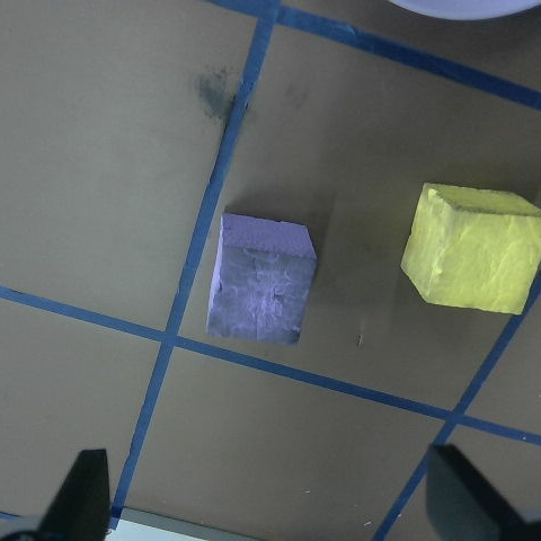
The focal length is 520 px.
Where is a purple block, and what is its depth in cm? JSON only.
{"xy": [260, 277], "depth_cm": 31.3}
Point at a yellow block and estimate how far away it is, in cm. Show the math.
Location: (478, 247)
Endpoints: (410, 231), (538, 266)
Size in pixels = √((538 − 410)² + (266 − 231)²) = 133 px
True size ≈ 7.8 cm
Distance from the camera = focal length × true size ÷ size in pixels = 520 × 7.8 ÷ 133 = 30.5 cm
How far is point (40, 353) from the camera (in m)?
0.41
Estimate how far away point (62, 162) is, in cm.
34.7
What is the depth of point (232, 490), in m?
0.47
